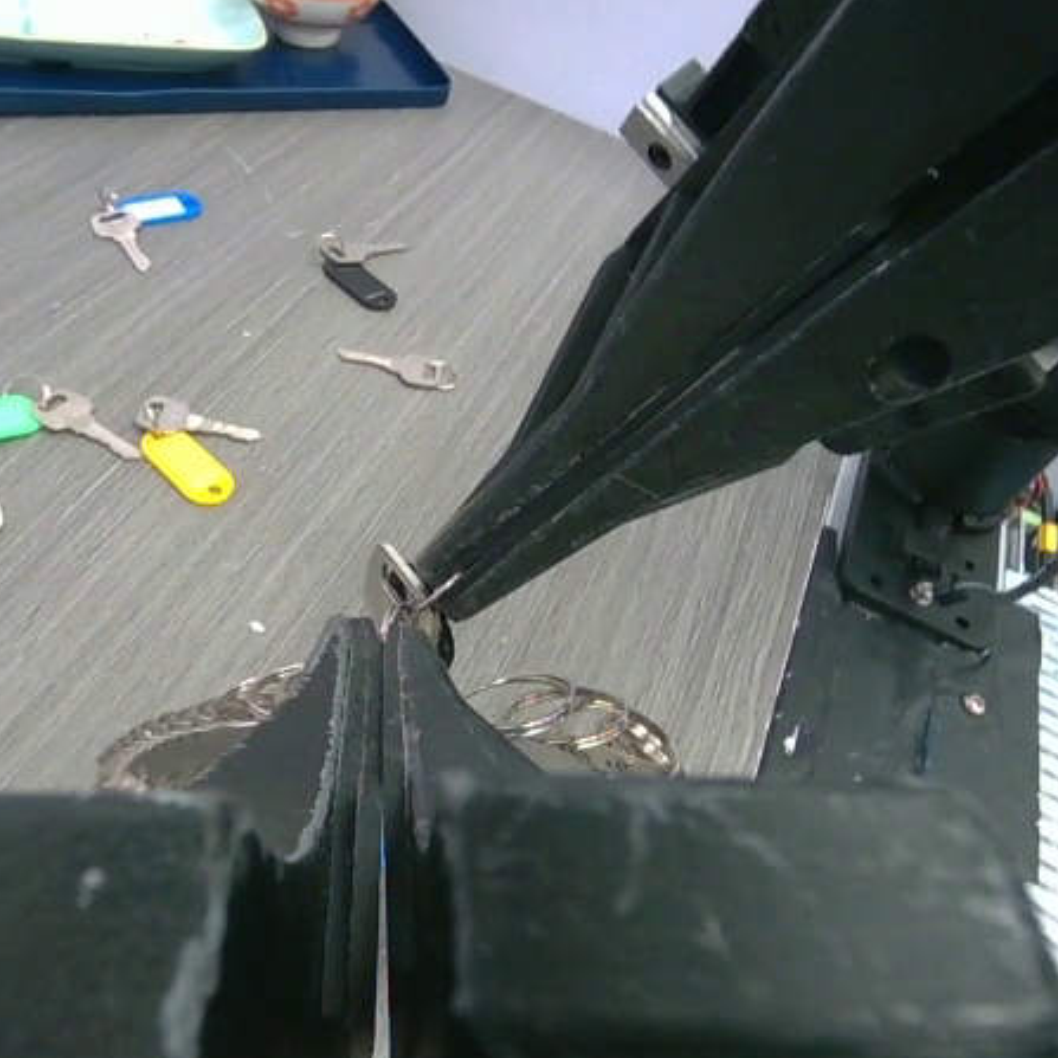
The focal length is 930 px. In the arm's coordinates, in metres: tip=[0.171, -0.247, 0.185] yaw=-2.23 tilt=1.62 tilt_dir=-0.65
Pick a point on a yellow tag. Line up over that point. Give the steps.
Yellow tag: at (178, 455)
Where the gripper would land: (293, 976)
Gap right in the image ≈ -0.062 m
Gap up in the image ≈ 0.200 m
Image right, in the arm's axes = (cos(yaw), sin(yaw)) = (cos(-2.23), sin(-2.23)) = (-0.612, -0.790)
Image up, in the arm's axes = (-sin(yaw), cos(yaw)) = (0.790, -0.612)
Move = gap right × image right + gap up × image up = -0.062 × (-0.612, -0.790) + 0.200 × (0.790, -0.612) = (0.196, -0.073) m
New position = tip + move = (0.171, -0.247) + (0.196, -0.073) = (0.367, -0.320) m
Length of the move = √(0.196² + (-0.073)²) = 0.209 m
Lined up before moving (within 0.02 m)? 0.209 ≥ 0.02, so no
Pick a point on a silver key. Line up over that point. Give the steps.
Silver key: at (427, 372)
Where the gripper would land: (293, 976)
Gap right in the image ≈ 0.047 m
Gap up in the image ≈ 0.281 m
Image right, in the arm's axes = (cos(yaw), sin(yaw)) = (cos(-2.23), sin(-2.23)) = (-0.612, -0.790)
Image up, in the arm's axes = (-sin(yaw), cos(yaw)) = (0.790, -0.612)
Move = gap right × image right + gap up × image up = 0.047 × (-0.612, -0.790) + 0.281 × (0.790, -0.612) = (0.193, -0.209) m
New position = tip + move = (0.171, -0.247) + (0.193, -0.209) = (0.364, -0.456) m
Length of the move = √(0.193² + (-0.209)²) = 0.284 m
Lined up before moving (within 0.02 m)? 0.284 ≥ 0.02, so no
